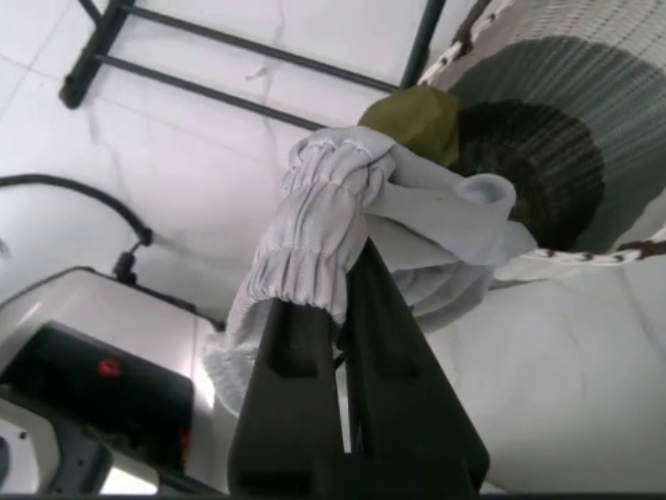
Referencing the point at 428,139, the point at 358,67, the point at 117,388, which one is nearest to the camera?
the point at 428,139

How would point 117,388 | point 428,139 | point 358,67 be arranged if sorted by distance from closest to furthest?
point 428,139 < point 117,388 < point 358,67

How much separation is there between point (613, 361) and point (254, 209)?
770mm

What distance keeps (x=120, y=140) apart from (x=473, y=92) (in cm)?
74.9

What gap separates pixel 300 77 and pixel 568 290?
0.725 metres

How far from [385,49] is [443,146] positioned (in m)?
0.642

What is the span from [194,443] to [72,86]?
83.7 cm

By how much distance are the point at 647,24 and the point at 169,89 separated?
875mm

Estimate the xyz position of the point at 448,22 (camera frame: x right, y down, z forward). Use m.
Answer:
(0.264, -0.524, 1.055)

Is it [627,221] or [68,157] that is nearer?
[627,221]

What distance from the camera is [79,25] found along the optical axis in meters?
1.032

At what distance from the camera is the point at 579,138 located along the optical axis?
2.616 feet

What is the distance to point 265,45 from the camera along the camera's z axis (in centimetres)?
103.1

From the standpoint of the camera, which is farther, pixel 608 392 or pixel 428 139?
pixel 608 392

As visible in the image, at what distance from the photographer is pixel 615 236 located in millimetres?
703

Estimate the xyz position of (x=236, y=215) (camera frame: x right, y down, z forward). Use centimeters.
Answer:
(-20.9, -7.3, 94.4)

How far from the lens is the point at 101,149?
3.174 feet

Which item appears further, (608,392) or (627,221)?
(608,392)

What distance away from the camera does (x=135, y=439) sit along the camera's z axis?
60.7cm

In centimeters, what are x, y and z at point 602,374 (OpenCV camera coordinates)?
(51.3, 23.8, 90.4)

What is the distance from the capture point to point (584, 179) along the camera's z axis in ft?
2.709

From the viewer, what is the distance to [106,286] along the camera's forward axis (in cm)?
66.2

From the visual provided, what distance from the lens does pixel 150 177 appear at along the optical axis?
3.140 feet
